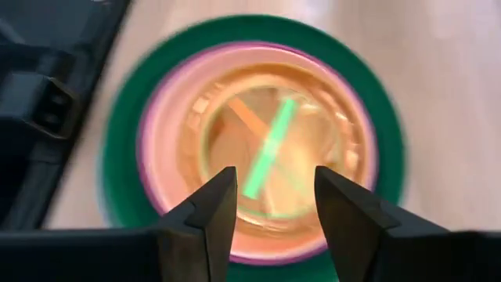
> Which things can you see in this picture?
I can see a pink dish on a dark green round base, thin colored strips in the dish, a dark object on the left, a pale tabletop and two black gripper fingers.
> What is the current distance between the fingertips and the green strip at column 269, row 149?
Approximately 10.3 centimeters.
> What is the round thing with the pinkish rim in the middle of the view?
It looks like a pink plate or shallow bowl.
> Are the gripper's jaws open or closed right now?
They are open.
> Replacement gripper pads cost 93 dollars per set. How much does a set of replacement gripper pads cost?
93 dollars
